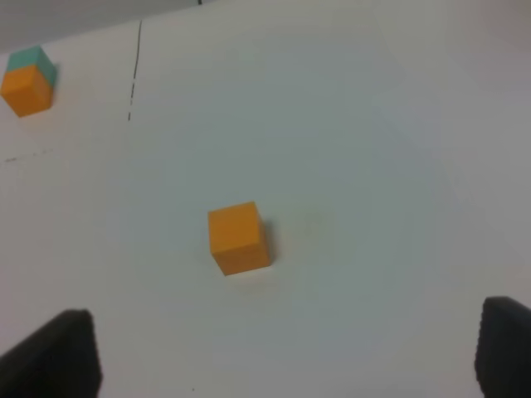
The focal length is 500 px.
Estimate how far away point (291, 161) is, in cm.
47.7
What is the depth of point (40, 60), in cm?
62.7
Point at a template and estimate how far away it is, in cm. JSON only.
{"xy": [26, 83], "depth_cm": 59.0}
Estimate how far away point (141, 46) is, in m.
0.662
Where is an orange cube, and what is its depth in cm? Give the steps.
Pixel: (239, 237)
Endpoints: (229, 206), (245, 271)
Size in pixels = √((245 − 229)² + (271 − 206)²) = 67 px
Actual size ≈ 5.4 cm
Distance from the camera = focal length × actual size ÷ size in pixels = 500 × 5.4 ÷ 67 = 40.3 cm
